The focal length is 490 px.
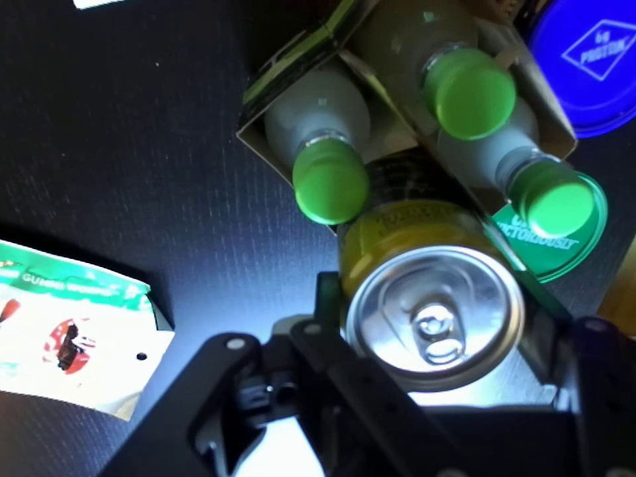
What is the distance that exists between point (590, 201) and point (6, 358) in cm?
41.1

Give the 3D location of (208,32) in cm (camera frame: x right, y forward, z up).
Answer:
(-6.3, 28.5, 12.0)

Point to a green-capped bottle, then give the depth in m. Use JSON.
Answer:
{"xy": [322, 129], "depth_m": 0.187}

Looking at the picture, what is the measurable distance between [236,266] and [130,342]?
0.367 feet

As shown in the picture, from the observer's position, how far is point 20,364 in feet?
1.28

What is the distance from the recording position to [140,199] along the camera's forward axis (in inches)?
13.35

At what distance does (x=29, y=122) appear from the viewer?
0.30 m

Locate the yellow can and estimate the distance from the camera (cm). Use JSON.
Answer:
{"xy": [430, 291], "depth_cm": 14.6}

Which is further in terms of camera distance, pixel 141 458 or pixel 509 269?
pixel 509 269

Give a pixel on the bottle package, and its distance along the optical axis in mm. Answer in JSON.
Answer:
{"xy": [294, 79], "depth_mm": 211}

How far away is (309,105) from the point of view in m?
0.20

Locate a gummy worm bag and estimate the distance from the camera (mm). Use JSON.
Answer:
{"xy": [36, 318], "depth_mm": 363}

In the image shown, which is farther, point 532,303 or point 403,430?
point 532,303

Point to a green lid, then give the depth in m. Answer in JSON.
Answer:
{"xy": [549, 252], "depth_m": 0.320}

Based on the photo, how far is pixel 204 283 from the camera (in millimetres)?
383

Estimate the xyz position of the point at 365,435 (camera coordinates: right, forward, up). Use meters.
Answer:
(0.008, 0.083, -0.034)

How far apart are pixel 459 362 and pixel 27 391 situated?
0.40 metres

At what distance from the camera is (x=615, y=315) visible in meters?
1.59

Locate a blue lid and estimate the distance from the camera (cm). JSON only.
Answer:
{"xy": [609, 63], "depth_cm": 24.1}

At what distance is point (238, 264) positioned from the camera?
37.6cm

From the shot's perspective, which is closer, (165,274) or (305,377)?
(305,377)

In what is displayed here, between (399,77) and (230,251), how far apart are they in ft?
0.70

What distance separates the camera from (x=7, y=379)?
1.306ft
